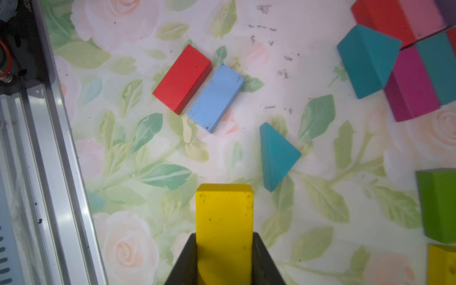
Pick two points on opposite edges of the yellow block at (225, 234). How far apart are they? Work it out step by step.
True size ~ 2.9 cm
Edges: (196, 234), (252, 234)
Size in pixels = 252 - 196 = 56 px
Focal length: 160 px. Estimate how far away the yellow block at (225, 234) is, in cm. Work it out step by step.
Distance from the camera = focal length * true size / size in pixels = 160 * 2.9 / 56 = 8.3 cm
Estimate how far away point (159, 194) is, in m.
0.170
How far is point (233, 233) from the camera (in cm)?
8.1
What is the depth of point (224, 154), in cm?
16.7
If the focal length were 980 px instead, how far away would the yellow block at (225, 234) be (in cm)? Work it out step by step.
Distance from the camera = focal length * true size / size in pixels = 980 * 2.9 / 56 = 50.8 cm
